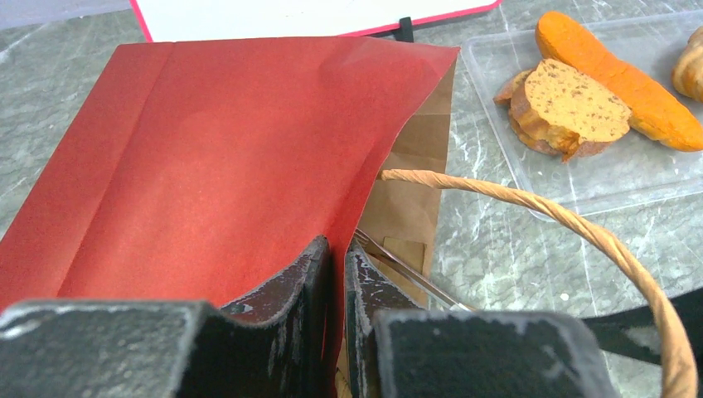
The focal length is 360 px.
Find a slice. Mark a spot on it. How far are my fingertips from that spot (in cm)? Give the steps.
Where the fingertips would meet: pixel (335, 243), depth ≈ 14.9 cm
Slice: pixel (569, 114), depth ≈ 35.6 cm
Forward = object depth - fingertip depth = 35.6 - 14.9 = 20.7 cm
Right of the fingertips ≈ 22.6 cm
Down from the fingertips ≈ -10.5 cm
Total distance = √(forward² + right² + down²) = √(20.7² + 22.6² + (-10.5)²) = 32.4 cm
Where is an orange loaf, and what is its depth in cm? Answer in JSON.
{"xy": [662, 119], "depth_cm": 37.9}
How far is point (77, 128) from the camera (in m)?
0.238
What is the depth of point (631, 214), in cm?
37.3
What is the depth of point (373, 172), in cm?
15.7
